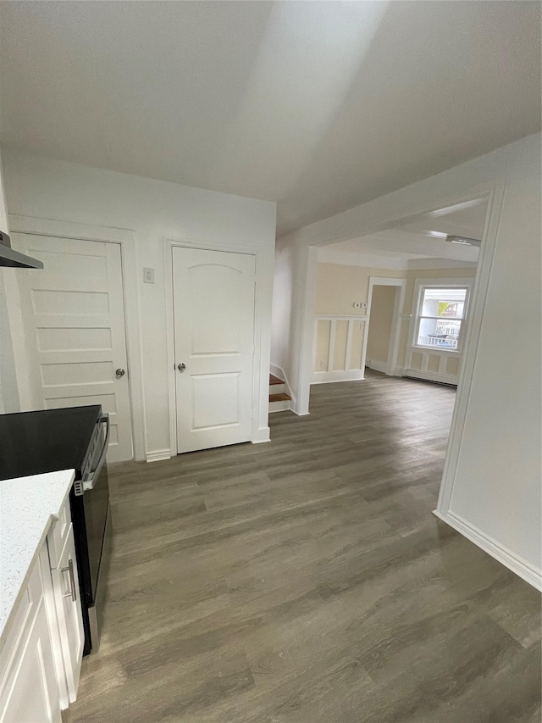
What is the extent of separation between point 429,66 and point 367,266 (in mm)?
5129

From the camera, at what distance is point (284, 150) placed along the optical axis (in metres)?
1.93

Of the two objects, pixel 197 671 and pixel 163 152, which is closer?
pixel 197 671

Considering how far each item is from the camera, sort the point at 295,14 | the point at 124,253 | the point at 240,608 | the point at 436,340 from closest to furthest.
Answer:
the point at 295,14, the point at 240,608, the point at 124,253, the point at 436,340

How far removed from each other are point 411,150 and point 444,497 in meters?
2.39

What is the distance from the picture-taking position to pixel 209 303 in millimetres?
2871

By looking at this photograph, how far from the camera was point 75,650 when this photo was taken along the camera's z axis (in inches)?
45.5

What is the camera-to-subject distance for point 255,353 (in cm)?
318

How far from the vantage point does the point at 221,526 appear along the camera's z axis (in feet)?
6.87

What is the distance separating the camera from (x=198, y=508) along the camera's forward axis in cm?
226

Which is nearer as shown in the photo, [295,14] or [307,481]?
[295,14]

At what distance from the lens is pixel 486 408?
76.2 inches

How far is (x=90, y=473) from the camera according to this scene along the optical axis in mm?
1217

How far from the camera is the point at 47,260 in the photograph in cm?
229

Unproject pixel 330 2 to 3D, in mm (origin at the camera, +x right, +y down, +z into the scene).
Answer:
(196, -1175, 984)

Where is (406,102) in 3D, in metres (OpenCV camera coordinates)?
(0.65, -1.24, 1.44)

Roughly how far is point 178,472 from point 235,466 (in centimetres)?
52

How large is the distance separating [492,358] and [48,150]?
10.6 feet

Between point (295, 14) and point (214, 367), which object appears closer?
point (295, 14)

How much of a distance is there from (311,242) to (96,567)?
3625 mm

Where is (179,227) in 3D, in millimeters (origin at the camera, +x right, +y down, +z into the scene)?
(-800, -1176, 2635)

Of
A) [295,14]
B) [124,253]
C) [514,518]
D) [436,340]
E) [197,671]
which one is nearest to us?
[295,14]

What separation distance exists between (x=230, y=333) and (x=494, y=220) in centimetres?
221
